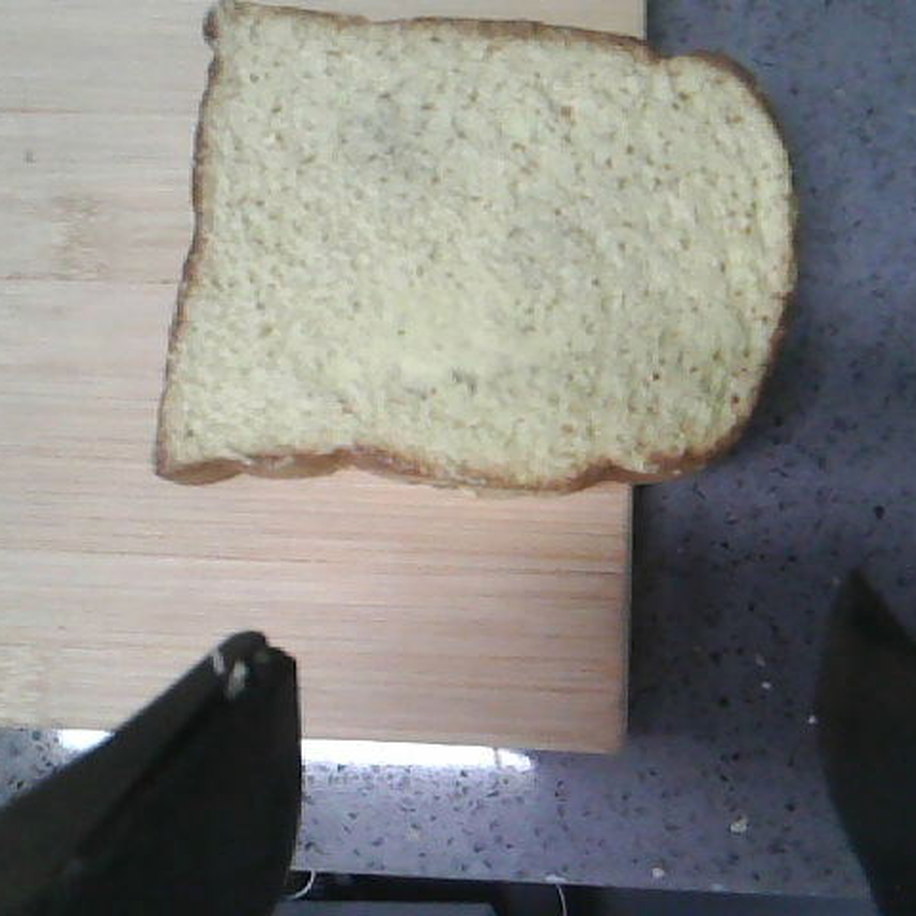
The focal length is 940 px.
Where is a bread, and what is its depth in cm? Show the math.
Position in the image: (491, 258)
Endpoints: (192, 240), (790, 283)
Size in the image = sqrt((790 - 192)**2 + (283 - 240)**2) = 600 px
Real size ~ 14.0 cm
Depth = focal length * real size / size in the image = 940 * 14.0 / 600 = 21.9 cm
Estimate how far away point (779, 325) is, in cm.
21.2
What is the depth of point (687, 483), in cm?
24.2
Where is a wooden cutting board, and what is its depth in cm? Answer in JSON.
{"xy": [439, 615], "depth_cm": 22.3}
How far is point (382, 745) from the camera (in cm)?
23.5
